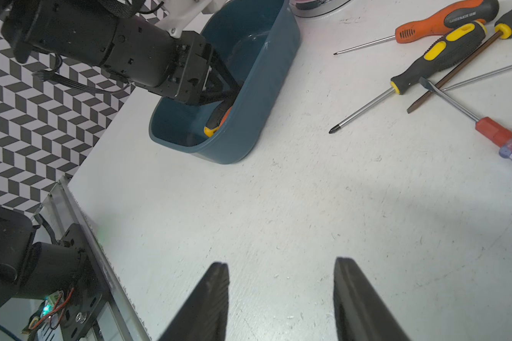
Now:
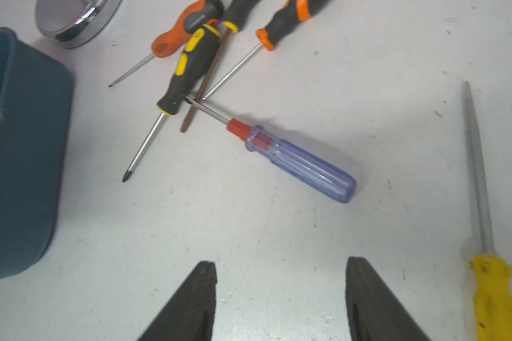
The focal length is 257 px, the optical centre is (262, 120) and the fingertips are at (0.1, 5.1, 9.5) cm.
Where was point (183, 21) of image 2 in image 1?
[446, 14]
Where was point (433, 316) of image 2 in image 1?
out of view
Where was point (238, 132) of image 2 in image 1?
[493, 133]
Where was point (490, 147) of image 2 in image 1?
out of view
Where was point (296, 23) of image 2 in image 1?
out of view
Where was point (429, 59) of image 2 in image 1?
out of view
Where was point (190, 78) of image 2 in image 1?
[437, 67]
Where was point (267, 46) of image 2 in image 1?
out of view
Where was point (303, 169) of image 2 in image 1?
out of view
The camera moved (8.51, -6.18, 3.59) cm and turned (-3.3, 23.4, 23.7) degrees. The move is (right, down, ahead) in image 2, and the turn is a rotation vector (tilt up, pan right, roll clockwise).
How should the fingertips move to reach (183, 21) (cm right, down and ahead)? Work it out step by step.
In image 1: (446, 14)
Lens distortion: small
Corrected for the turn = (446, 14) rotated by (3.3, -23.4, -23.7) degrees = (272, -25)
Disparity in x = 272 − 183 = 89 px
Pixels from centre = 272 − 262 = 10 px
Depth = (focal length × move right − pixels from centre × move ahead) / disparity = (257 × 8.51 − 10 × 3.59) / 89 = (2187.07 − 35.9) / 89 = 2151.17 / 89 = 24.2 cm
Right of the camera ≈ -7.6 cm
Down from the camera ≈ -8.8 cm
Offset = (right, down, depth) − fingertips = (-7.6, -8.8, 24.2) − (0.1, 5.1, 9.5) = (-7.7, -13.9, 14.7) cm
Between the fingers? no
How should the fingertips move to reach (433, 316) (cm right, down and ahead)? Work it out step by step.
In image 1: out of view, so can't triangulate
Depth by eye ≈ 13.6 cm
Right of the camera ≈ 9.0 cm
Down from the camera ≈ 9.7 cm
Offset = (right, down, depth) − fingertips = (9.0, 9.7, 13.6) − (0.1, 5.1, 9.5) = (8.9, 4.6, 4.1) cm
Between the fingers? no
